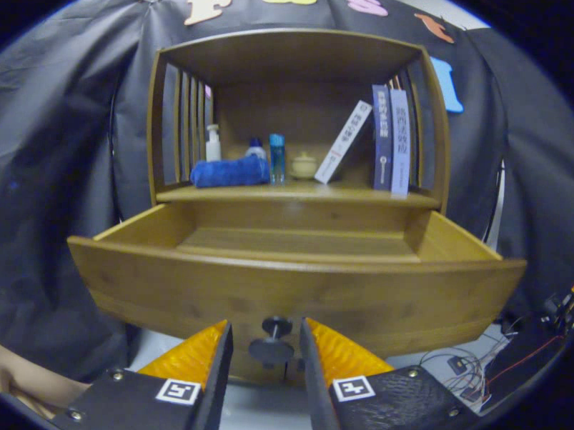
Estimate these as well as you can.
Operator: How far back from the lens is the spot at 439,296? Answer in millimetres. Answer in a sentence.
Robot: The camera sees the spot at 439,296 at a depth of 139 mm.
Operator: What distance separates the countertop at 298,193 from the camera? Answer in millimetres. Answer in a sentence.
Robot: The distance between the lens and the countertop at 298,193 is 398 mm.
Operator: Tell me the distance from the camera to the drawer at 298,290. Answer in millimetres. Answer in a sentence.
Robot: The depth of the drawer at 298,290 is 147 mm.
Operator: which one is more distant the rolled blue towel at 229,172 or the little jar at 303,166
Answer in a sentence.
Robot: In terms of distance to the camera, between the rolled blue towel at 229,172 and the little jar at 303,166 the larger belongs to the little jar.
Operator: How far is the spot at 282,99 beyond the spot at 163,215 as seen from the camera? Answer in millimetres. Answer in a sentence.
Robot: Along the optical axis, the spot at 282,99 is offset behind the spot at 163,215 by 279 mm.
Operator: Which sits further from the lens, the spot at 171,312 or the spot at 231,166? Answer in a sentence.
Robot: When the spot at 231,166 and the spot at 171,312 are compared by camera distance, the farther is the spot at 231,166.
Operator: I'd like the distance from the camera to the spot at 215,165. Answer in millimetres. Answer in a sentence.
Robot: From the lens, the spot at 215,165 is about 467 mm away.
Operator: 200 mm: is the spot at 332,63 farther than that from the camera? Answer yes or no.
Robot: yes
